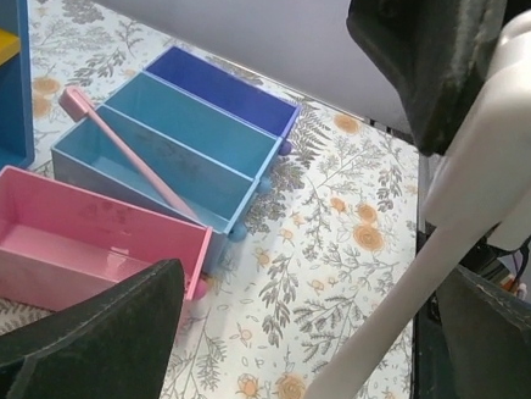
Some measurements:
The along-axis distance from the fingertips to the pink bin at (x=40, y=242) works out to 160 mm.
Right now, the slim pink stick is 362 mm from the gripper tips.
